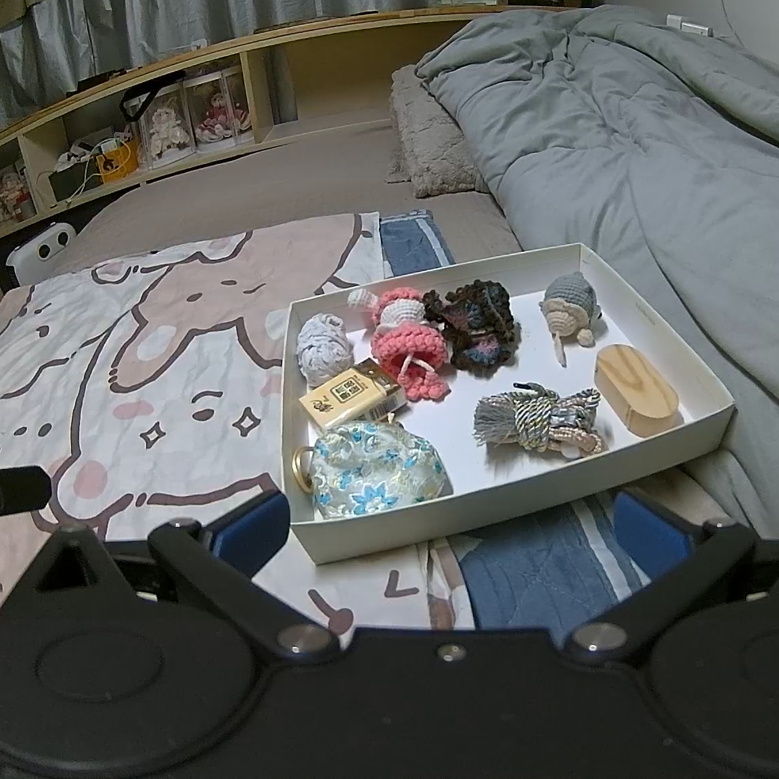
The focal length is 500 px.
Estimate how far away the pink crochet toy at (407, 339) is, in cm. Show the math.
True span ~ 5.7 cm
Edge pixels: (372, 355), (434, 328)
Span in pixels = sqrt((434 - 372)**2 + (355 - 328)**2) = 68 px
Distance from the camera = focal length * true span / span in pixels = 500 * 5.7 / 68 = 41.9 cm
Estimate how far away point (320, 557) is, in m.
0.305
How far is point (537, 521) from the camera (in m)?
0.329
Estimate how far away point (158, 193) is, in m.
0.987
